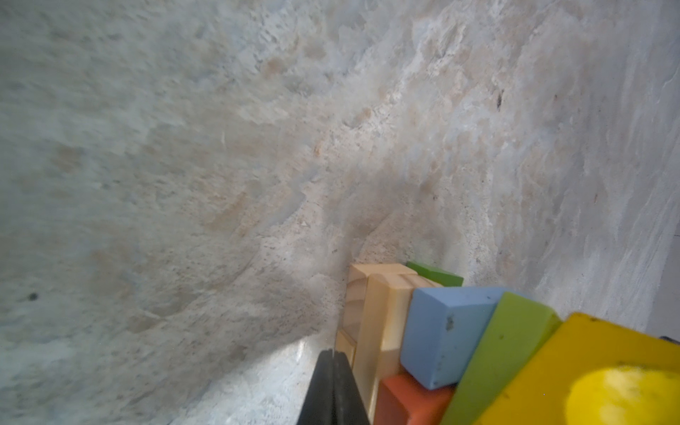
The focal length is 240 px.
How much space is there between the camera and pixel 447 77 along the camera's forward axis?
0.402 ft

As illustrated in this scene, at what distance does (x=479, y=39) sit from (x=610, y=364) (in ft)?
0.473

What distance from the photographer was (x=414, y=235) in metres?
0.129

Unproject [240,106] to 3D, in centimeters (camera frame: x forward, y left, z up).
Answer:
(8.3, 3.1, 3.9)

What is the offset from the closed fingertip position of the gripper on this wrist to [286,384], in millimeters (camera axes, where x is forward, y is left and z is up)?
(13, 18, -15)

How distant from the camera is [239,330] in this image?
0.094 m

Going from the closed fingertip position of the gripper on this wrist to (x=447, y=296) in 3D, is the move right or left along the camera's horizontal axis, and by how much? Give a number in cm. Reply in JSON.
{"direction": "right", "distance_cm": 4.4}

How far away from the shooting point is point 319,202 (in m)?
0.101

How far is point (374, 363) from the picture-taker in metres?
0.092

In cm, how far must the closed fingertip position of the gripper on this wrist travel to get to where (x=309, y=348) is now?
1.8

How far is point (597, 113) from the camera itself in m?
0.202

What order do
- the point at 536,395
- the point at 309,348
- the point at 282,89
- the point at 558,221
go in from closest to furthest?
1. the point at 536,395
2. the point at 282,89
3. the point at 309,348
4. the point at 558,221

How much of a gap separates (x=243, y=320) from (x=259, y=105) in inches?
3.00

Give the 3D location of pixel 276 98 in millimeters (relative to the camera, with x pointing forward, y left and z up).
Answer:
(88, 19, 44)

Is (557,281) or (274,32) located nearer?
(274,32)

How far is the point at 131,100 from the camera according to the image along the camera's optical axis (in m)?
0.070

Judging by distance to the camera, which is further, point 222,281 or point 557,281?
point 557,281

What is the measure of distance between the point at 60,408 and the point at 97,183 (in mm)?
66

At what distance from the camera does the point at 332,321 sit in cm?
11.3

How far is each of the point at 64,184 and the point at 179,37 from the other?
52 mm

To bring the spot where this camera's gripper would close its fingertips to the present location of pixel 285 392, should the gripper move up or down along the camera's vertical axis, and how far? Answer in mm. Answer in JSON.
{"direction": "down", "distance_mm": 19}

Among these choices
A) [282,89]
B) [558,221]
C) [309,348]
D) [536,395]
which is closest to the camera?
[536,395]

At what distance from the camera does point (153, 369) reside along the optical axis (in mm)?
83

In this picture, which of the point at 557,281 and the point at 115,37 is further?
the point at 557,281

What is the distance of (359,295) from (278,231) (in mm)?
43

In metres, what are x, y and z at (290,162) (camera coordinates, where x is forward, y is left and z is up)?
(0.093, 0.015, 0.023)

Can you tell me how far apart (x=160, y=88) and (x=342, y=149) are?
0.065 m
